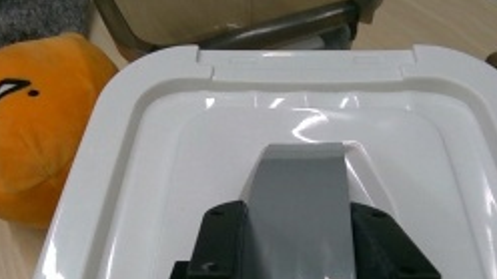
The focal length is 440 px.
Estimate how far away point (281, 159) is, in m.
0.116
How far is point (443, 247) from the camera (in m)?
0.138
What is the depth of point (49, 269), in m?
0.124
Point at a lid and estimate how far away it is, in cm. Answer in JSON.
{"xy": [227, 7], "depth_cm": 44.6}
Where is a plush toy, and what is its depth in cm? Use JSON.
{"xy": [27, 95], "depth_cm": 24.1}
